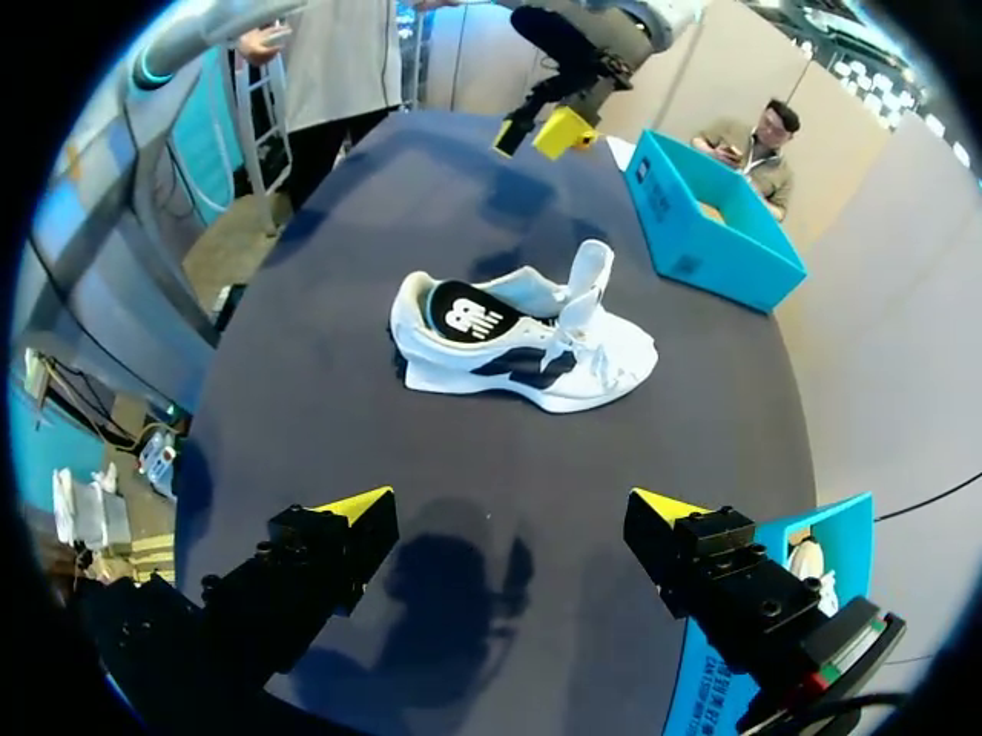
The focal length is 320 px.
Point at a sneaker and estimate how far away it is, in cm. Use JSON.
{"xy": [522, 339], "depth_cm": 27.1}
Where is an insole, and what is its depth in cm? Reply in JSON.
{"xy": [462, 315], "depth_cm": 28.6}
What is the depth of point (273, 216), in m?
1.42
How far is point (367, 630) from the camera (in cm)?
22.0
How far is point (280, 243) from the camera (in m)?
0.40
